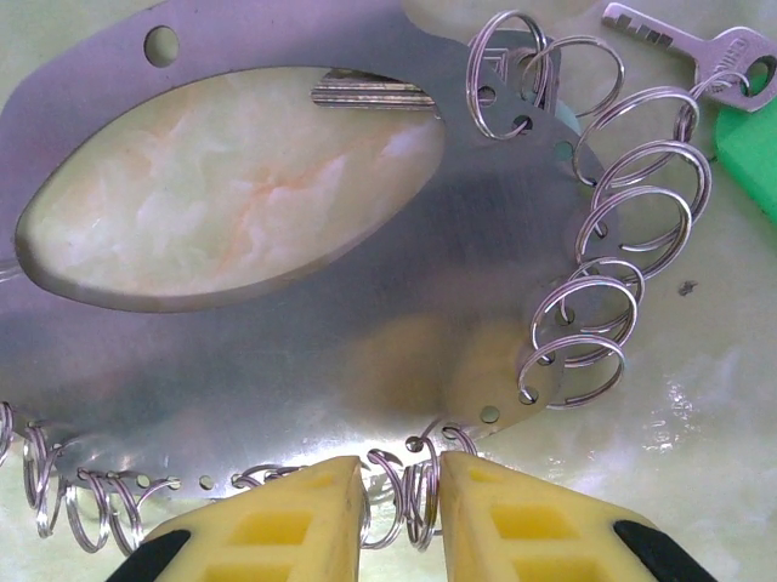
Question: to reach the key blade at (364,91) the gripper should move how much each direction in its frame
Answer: 0.008 meters left, then 0.069 meters up, then 0.046 meters forward.

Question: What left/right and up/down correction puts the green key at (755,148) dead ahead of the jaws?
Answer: 0.070 meters right, then 0.059 meters up.

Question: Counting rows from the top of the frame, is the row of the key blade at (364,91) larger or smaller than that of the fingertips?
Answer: Smaller.

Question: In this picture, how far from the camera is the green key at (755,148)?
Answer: 0.092 meters.

